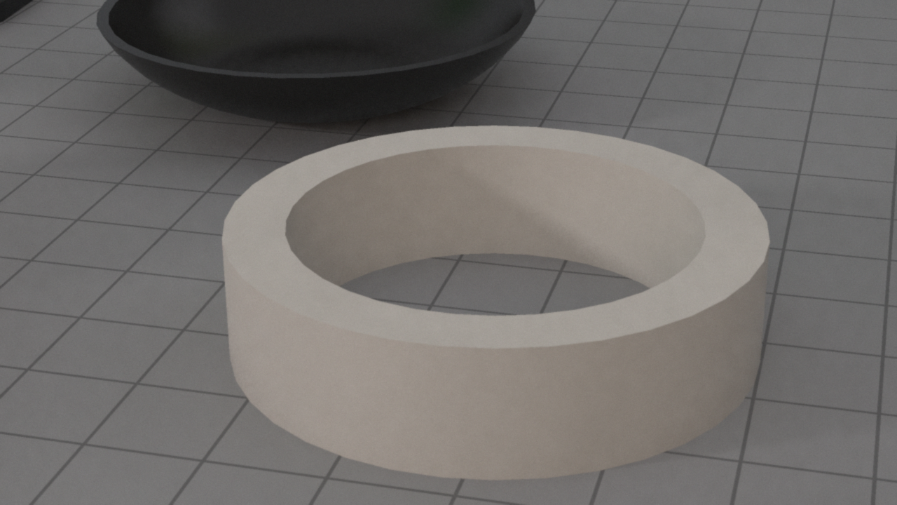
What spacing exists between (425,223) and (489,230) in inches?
0.53

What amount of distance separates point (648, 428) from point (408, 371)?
0.135 feet

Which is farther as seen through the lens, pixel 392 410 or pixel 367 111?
pixel 367 111

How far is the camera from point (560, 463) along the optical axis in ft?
0.903

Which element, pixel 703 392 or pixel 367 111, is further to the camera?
pixel 367 111

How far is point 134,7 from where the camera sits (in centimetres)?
45.2

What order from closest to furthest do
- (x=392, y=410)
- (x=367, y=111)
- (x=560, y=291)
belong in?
(x=392, y=410), (x=560, y=291), (x=367, y=111)

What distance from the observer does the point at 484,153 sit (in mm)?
345

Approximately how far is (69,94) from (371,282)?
0.464 feet

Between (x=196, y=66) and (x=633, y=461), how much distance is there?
16.6 cm

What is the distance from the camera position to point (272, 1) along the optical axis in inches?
18.97

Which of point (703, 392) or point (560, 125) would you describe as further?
point (560, 125)

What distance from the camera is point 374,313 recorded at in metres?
0.276

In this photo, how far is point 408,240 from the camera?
1.145 ft

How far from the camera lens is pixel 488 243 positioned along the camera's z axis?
353 mm

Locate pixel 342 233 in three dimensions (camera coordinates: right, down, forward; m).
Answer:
(-0.021, -0.004, 0.337)

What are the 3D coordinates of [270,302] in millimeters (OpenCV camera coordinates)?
(-29, 8, 282)

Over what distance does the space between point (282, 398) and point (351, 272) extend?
59 millimetres

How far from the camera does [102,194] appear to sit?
385 mm

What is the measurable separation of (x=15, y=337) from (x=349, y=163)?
7.2 centimetres

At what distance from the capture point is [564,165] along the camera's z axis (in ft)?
1.125

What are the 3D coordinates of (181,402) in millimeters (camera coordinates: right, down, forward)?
(-47, 26, 299)

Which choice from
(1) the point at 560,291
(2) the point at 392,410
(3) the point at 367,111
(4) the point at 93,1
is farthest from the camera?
(4) the point at 93,1
